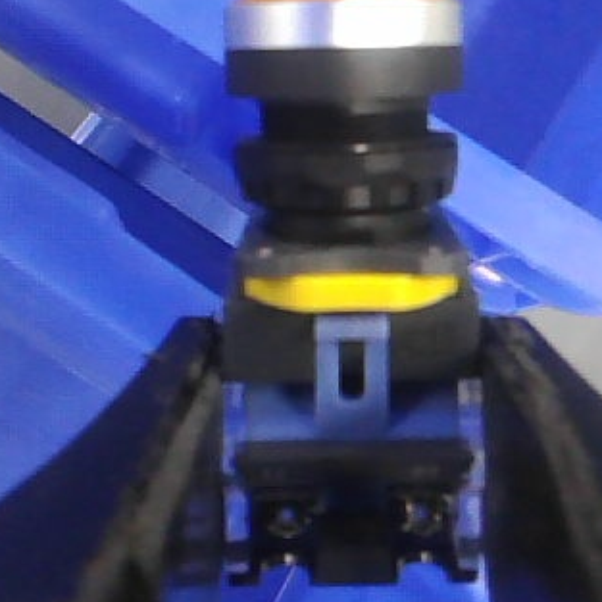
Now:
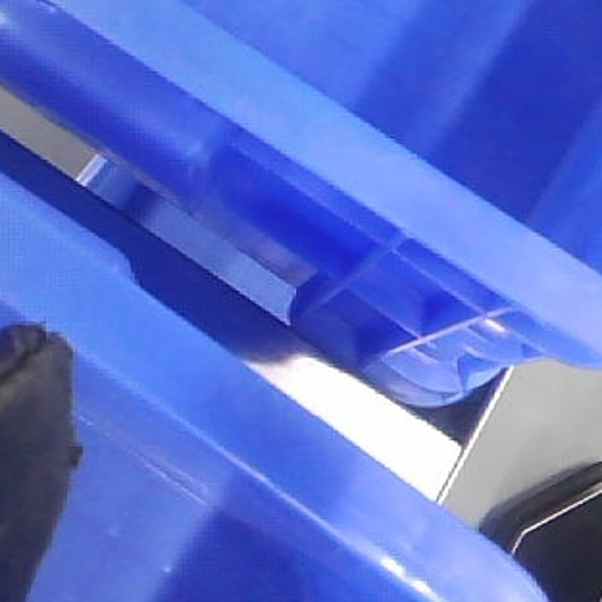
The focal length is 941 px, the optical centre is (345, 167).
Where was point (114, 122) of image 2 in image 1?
[100, 67]
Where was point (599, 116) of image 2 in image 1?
[594, 67]
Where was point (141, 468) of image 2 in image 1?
hidden
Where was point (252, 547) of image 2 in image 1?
hidden
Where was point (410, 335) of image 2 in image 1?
hidden
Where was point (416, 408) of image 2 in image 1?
hidden
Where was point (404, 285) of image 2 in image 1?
hidden
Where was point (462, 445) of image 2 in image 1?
hidden
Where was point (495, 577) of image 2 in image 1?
hidden
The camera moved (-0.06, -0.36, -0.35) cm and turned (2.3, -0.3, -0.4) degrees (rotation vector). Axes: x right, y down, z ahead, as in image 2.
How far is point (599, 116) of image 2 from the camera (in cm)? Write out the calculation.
In image 1: (594, 67)
Lens distortion: small
With the camera's turn undone = (594, 67) rotated by (-2.3, 0.3, 0.4) degrees = (599, 107)
Disparity in y = 107 - 116 = -9 px, too small to triangulate
Estimated depth ≈ 38.5 cm
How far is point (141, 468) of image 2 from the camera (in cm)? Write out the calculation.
In image 1: hidden, so can't triangulate
Estimated depth ≈ 31.1 cm
